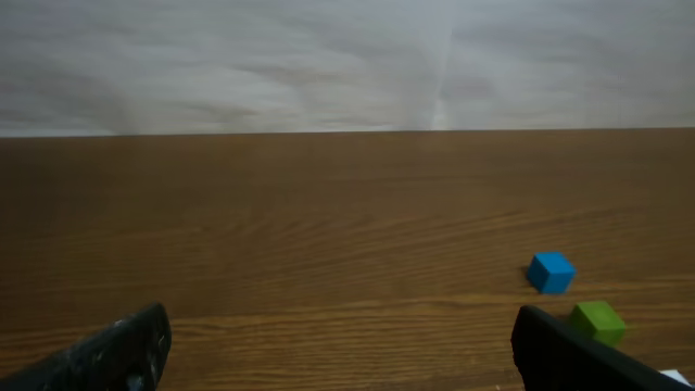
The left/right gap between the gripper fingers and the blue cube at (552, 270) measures 179 millimeters to the right.
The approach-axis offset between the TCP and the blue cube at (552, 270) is 192 millimeters.
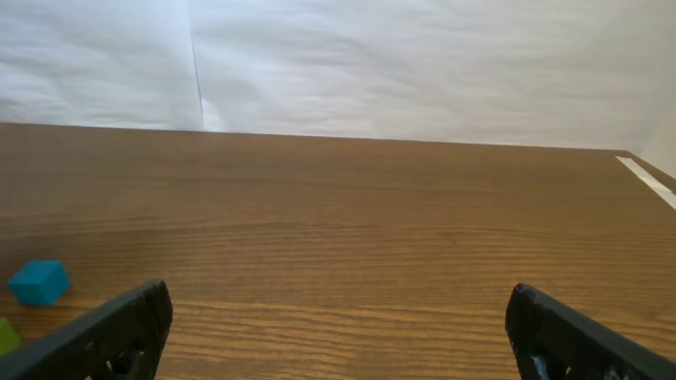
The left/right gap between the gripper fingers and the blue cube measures 253 millimeters to the left.
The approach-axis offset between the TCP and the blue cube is 141 millimeters.
